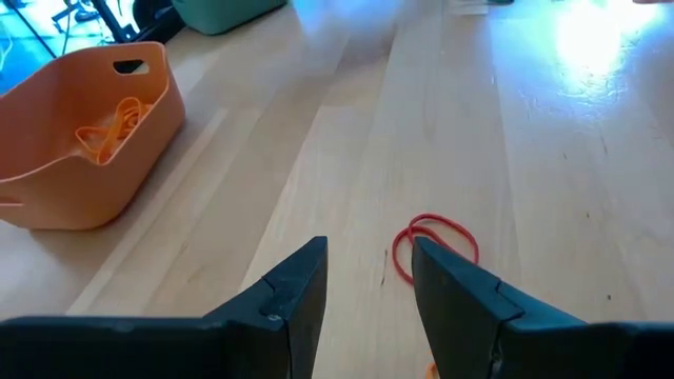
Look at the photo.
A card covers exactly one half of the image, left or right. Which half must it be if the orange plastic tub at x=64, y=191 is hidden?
left
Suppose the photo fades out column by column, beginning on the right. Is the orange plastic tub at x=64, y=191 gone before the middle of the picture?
no
